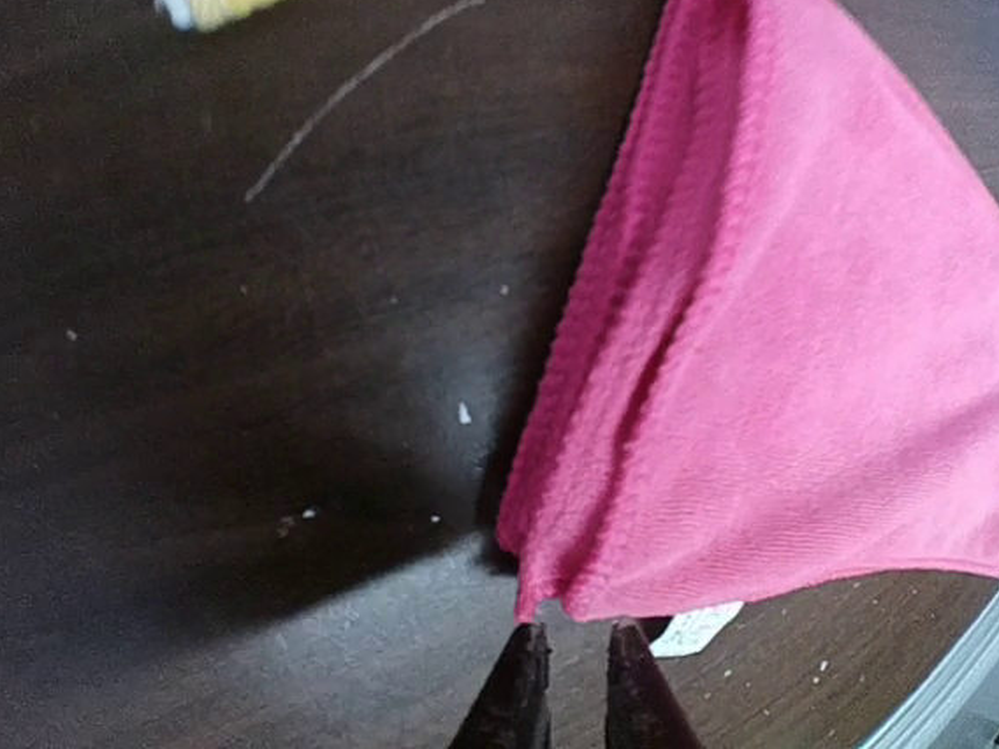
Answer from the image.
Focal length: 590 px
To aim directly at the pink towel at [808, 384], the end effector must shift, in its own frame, up.
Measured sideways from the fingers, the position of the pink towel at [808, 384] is 2.3 inches to the right.
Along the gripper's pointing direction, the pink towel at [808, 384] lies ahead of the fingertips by 2.4 inches.
